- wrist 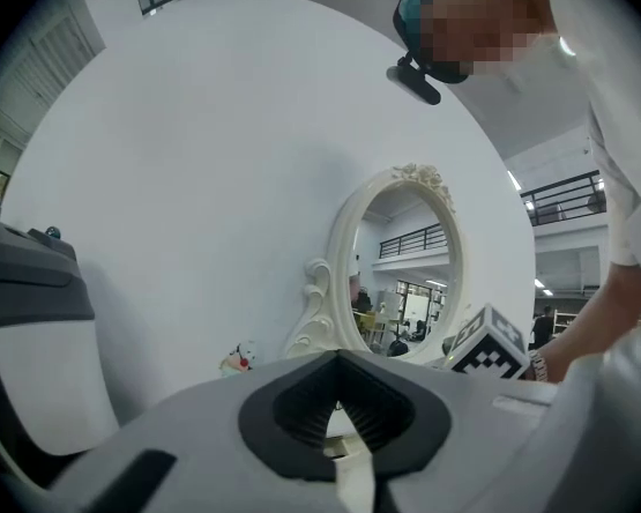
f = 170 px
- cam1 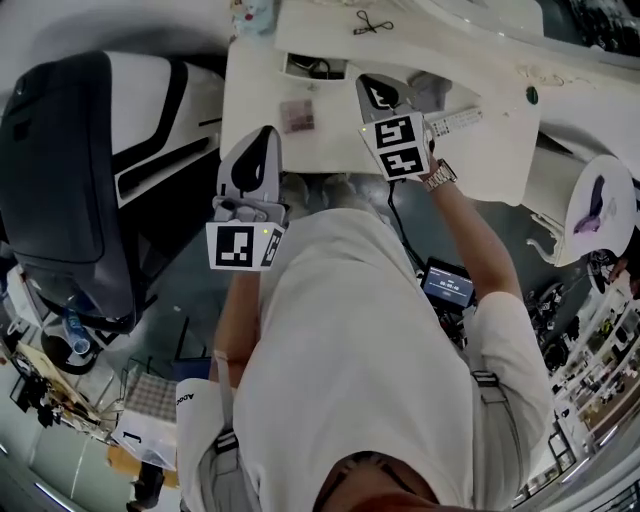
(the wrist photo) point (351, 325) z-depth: 15.8in.
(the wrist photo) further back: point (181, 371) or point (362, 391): Point (181, 371).
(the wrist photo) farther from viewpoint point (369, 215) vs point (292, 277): Point (369, 215).
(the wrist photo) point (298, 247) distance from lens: 17.4in.
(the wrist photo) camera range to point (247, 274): 15.9in.
